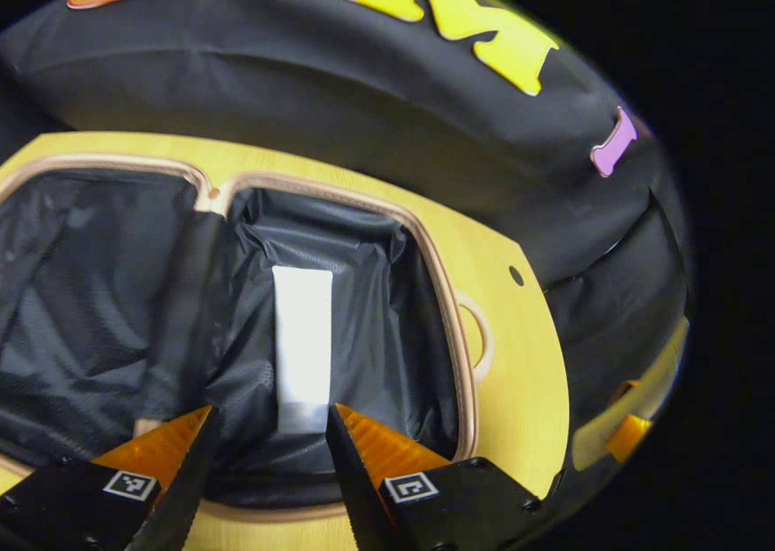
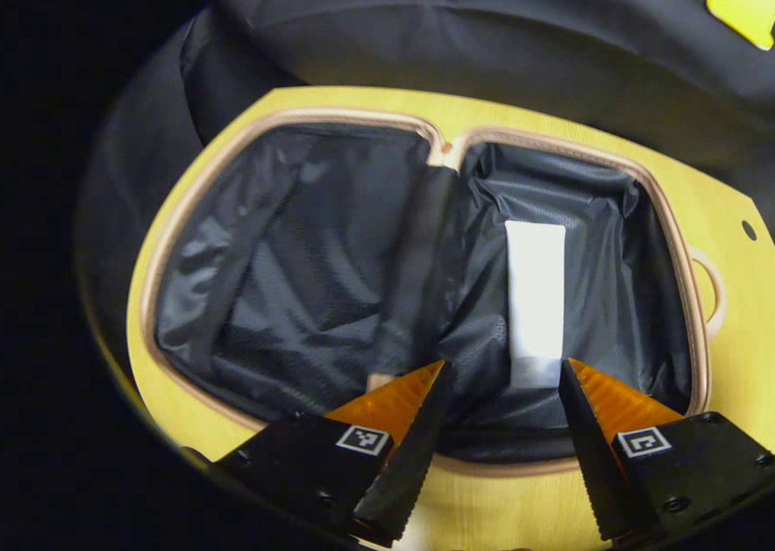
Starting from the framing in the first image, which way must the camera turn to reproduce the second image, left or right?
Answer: left
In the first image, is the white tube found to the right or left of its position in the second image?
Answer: left
